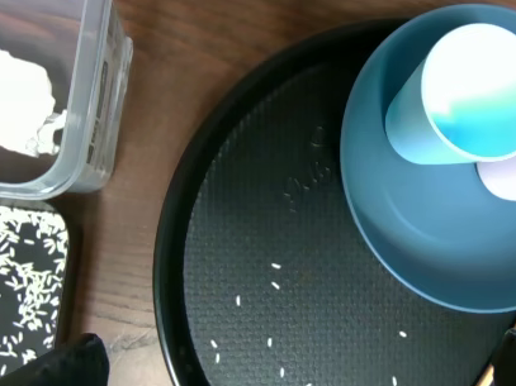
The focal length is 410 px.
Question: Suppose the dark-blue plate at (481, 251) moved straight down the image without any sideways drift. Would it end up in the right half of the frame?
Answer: yes

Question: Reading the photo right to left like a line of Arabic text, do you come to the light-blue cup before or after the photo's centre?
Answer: before

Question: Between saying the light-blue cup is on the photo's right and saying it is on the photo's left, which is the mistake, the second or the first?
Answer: the second

